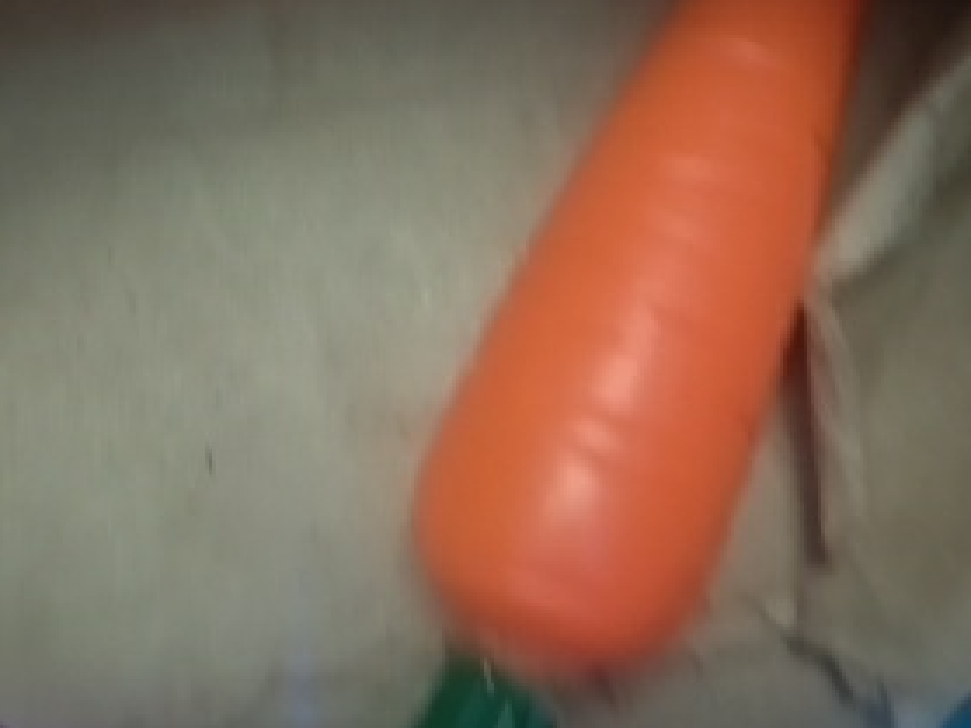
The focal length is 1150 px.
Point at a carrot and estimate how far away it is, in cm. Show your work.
Pixel: (586, 465)
Edge pixels: (572, 178), (806, 278)
Apparent size = sqrt((806 - 572)^2 + (278 - 178)^2) = 254 px
True size: about 2.4 cm
Distance = focal length * true size / apparent size = 1150 * 2.4 / 254 = 10.9 cm
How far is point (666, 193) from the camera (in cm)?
10.5
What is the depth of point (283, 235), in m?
0.121
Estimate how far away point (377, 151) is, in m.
0.122
